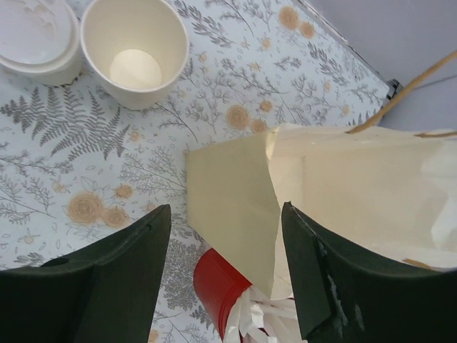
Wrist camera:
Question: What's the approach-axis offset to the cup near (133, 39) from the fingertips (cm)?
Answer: In the pointing direction, the distance still to close between the jaws and the cup near (133, 39) is 22.9 cm.

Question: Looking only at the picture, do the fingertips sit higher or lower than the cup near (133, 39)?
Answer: In the picture, the fingertips appear lower than the cup near (133, 39).

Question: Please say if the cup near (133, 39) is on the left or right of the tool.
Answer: To reach the cup near (133, 39), the hand has to go left.

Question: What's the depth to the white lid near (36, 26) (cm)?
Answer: From where the picture was taken, the white lid near (36, 26) is about 26.5 cm away.

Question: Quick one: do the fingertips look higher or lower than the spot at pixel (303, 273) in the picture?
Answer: In the picture, the fingertips appear higher than the spot at pixel (303, 273).

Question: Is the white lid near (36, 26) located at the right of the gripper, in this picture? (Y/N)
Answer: N

